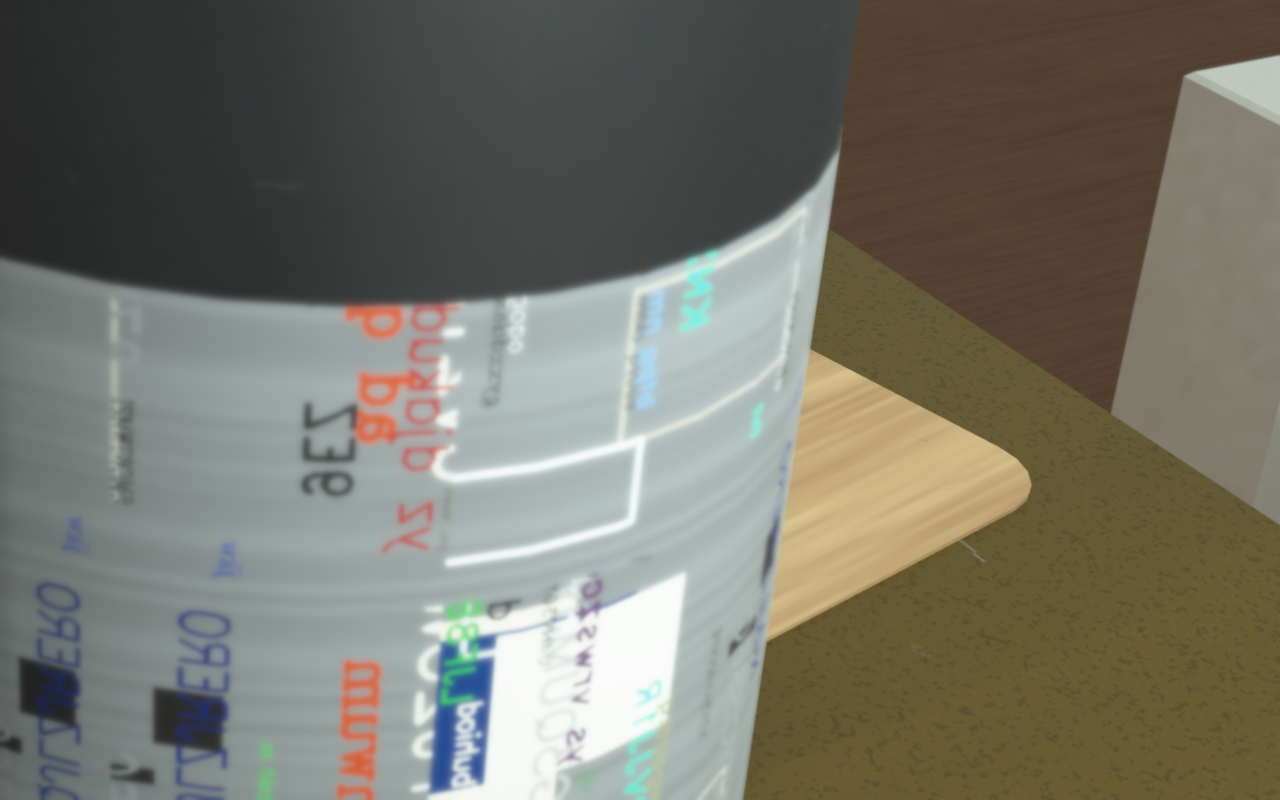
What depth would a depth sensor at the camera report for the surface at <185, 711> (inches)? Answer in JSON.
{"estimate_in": 7.5}

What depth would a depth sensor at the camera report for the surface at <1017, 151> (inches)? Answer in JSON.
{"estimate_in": 92.9}

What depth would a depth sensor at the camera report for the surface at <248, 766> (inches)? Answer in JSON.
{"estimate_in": 7.6}

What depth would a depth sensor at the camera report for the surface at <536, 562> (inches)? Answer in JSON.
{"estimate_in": 7.5}

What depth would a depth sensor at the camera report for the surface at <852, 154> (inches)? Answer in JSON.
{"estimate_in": 91.2}

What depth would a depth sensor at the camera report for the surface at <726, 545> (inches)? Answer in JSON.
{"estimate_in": 8.1}

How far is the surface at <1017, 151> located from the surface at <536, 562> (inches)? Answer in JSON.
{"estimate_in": 87.1}

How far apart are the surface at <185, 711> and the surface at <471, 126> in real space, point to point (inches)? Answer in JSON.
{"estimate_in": 2.0}

